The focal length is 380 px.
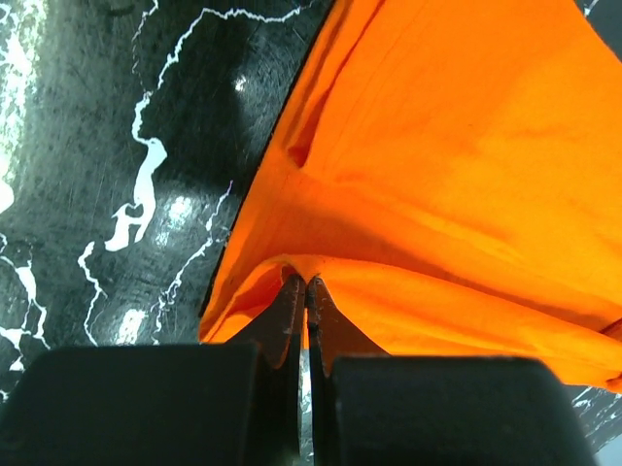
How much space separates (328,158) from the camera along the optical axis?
0.522ft

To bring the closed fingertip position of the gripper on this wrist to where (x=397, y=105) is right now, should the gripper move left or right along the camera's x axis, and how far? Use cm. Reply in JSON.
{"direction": "right", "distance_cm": 3.7}

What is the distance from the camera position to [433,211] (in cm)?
19.6

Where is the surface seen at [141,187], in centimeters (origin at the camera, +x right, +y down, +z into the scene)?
(-6.7, -1.9, 14.7)

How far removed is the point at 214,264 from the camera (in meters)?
0.18

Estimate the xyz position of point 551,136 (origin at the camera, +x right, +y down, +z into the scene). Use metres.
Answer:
(0.125, -0.052, 0.196)

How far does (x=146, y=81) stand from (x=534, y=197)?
8.12 inches

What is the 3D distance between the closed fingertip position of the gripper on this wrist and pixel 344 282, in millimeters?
48

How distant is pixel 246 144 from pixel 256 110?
14mm

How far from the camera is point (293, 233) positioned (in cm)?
17.9

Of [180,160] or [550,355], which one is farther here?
[550,355]

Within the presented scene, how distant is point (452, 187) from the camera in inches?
7.54

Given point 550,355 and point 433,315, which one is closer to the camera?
point 433,315

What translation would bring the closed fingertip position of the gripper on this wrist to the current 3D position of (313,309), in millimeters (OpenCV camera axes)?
(2, 1, -41)

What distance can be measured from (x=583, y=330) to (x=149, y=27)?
359 mm

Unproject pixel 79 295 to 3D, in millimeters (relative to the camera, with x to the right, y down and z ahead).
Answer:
(-102, 26, 164)

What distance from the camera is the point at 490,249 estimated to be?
0.23m

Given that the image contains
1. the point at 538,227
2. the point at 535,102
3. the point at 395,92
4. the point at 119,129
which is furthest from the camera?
the point at 538,227

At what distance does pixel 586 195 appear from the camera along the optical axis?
22.9 cm

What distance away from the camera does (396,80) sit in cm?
15.3

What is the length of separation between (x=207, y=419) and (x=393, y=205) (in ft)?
0.55

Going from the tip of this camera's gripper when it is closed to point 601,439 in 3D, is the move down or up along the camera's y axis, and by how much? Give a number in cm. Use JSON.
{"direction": "down", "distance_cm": 29.7}

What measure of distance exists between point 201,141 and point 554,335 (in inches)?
11.18

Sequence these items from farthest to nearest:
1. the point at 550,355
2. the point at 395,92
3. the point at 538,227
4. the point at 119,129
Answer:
the point at 550,355 > the point at 538,227 > the point at 395,92 > the point at 119,129

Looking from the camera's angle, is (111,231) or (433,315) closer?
(111,231)

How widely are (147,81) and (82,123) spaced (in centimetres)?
2.7

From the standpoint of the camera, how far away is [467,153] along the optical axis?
18.4cm
